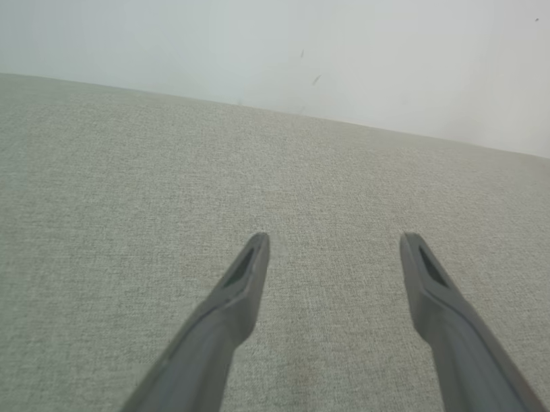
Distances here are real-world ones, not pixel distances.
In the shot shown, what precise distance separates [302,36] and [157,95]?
253 millimetres

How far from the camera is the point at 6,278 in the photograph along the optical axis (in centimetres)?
17.8

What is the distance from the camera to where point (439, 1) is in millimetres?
492

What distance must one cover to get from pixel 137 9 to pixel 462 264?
0.519 metres

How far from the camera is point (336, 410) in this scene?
6.00 inches

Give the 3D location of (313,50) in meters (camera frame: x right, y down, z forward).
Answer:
(0.061, -0.251, 0.528)

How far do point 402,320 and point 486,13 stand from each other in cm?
58.4

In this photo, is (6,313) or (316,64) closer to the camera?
(6,313)

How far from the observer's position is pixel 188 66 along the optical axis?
53.0 centimetres

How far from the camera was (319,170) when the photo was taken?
0.292m

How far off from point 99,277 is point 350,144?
0.864 feet

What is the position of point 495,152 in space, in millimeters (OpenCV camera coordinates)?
(339, -84, 463)

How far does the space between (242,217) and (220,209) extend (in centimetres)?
1.7

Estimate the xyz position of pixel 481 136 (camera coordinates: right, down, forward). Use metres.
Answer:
(0.448, -0.154, 0.658)

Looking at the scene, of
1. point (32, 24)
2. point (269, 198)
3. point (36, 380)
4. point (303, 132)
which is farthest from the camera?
point (32, 24)

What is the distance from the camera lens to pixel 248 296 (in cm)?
8.4

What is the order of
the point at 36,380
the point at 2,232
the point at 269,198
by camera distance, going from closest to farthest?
the point at 36,380 < the point at 2,232 < the point at 269,198

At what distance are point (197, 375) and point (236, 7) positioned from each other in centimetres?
52.7

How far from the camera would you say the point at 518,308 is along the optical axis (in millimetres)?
209

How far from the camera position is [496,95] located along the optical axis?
1.976 ft

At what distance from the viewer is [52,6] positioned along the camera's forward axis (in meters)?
0.470

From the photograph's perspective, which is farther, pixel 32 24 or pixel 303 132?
pixel 32 24

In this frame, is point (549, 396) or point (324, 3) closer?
point (549, 396)
